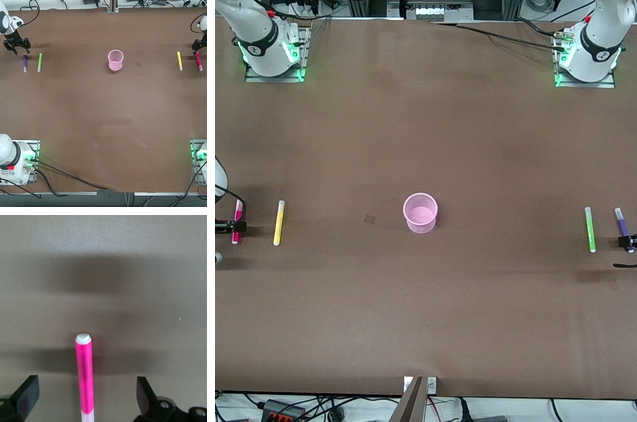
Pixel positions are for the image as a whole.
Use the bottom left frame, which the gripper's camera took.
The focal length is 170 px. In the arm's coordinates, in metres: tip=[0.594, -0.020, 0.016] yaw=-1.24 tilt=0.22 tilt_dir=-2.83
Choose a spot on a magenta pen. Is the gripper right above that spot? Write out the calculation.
Magenta pen: pixel (84, 374)
Where the gripper would land: (90, 371)
Offset right in the image ≈ -0.005 m
Offset up in the image ≈ -0.003 m
Image right, in the arm's axes = (cos(yaw), sin(yaw)) = (cos(-1.24), sin(-1.24)) = (0.325, -0.946)
Image up, in the arm's axes = (-sin(yaw), cos(yaw)) = (0.946, 0.325)
Move = offset right * image right + offset up * image up = -0.005 * (0.325, -0.946) + (-0.003) * (0.946, 0.325) = (-0.004, 0.004) m
Goal = tip + move = (0.594, -0.020) + (-0.004, 0.004) = (0.590, -0.016) m
Length of the move = sqrt((-0.004)^2 + 0.004^2) = 0.006 m
Lined up (within 0.02 m)? 0.006 < 0.02, so yes
